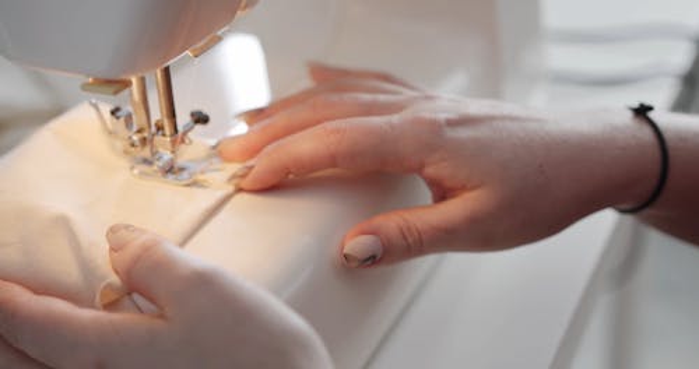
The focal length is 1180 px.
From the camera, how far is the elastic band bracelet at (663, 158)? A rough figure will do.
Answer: 559 millimeters.
